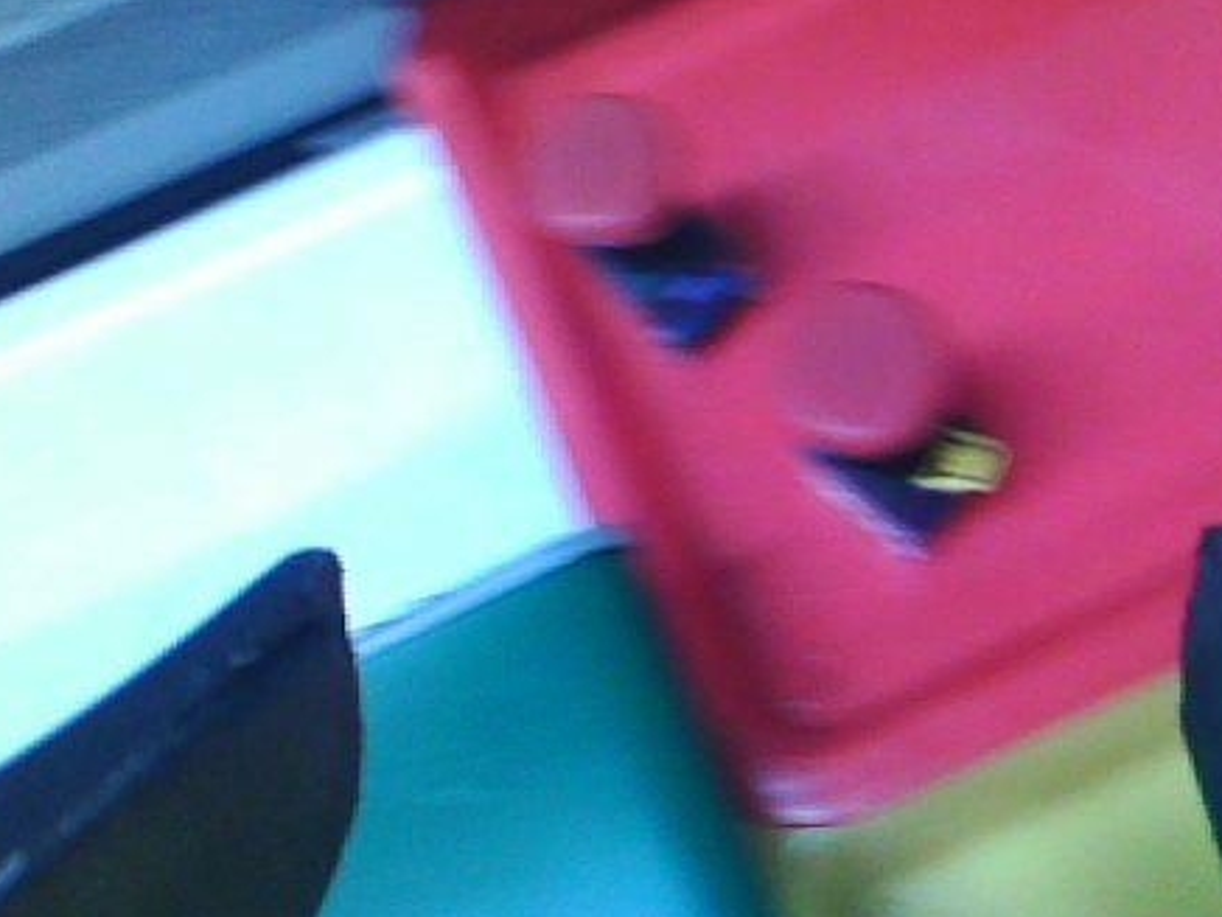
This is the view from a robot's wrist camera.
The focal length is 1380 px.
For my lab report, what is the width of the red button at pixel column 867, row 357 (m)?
The span of the red button at pixel column 867, row 357 from edge to edge is 0.034 m.
